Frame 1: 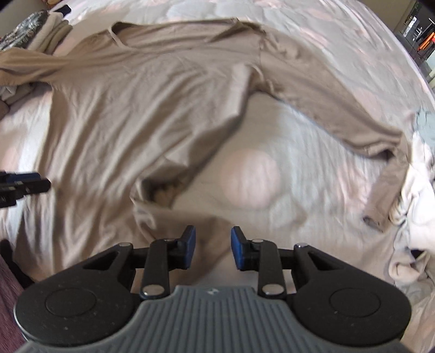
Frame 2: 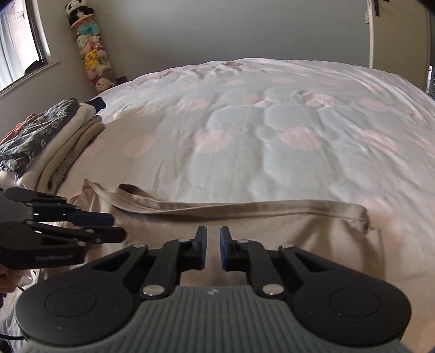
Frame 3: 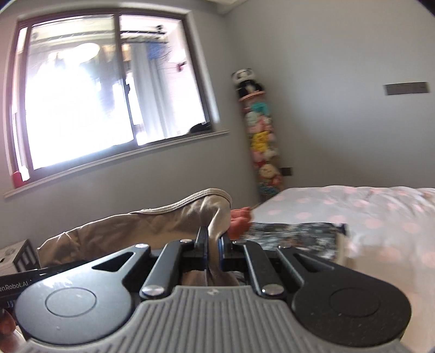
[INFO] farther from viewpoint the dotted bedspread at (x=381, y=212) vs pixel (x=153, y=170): pixel (x=153, y=170)
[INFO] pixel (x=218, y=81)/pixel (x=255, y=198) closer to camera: pixel (x=218, y=81)
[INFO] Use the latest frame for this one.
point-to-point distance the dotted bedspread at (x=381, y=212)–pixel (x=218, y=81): 1766 mm
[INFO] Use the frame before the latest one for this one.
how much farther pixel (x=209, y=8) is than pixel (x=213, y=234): 962 mm
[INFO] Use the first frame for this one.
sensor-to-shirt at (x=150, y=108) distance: 259 mm
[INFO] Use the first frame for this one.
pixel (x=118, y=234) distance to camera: 213 mm
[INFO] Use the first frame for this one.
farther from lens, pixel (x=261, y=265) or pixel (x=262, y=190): pixel (x=262, y=190)
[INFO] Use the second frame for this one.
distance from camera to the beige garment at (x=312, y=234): 176 mm
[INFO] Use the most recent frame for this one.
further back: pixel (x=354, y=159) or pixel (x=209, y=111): pixel (x=209, y=111)
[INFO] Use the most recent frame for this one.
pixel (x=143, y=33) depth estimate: 2160 mm
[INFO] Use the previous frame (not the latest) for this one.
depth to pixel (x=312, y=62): 714 mm
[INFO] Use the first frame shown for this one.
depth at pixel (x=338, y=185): 233 mm
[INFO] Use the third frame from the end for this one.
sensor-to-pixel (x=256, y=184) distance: 232 mm
